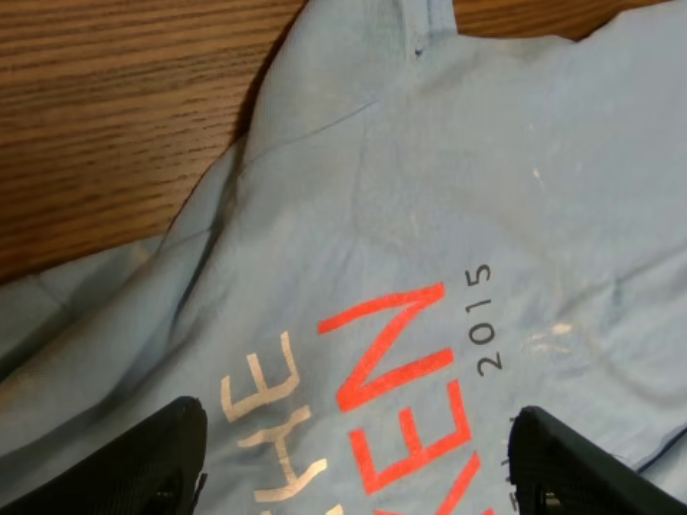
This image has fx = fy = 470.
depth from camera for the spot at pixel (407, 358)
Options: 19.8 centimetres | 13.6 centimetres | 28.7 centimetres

19.8 centimetres

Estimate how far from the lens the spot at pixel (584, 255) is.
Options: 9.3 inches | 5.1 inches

9.3 inches

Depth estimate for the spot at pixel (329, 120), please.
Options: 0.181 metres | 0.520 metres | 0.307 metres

0.181 metres

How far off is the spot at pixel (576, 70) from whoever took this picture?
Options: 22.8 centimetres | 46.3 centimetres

22.8 centimetres

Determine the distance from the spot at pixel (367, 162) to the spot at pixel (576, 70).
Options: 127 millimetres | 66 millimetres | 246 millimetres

127 millimetres

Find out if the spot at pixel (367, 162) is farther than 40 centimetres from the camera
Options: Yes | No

No

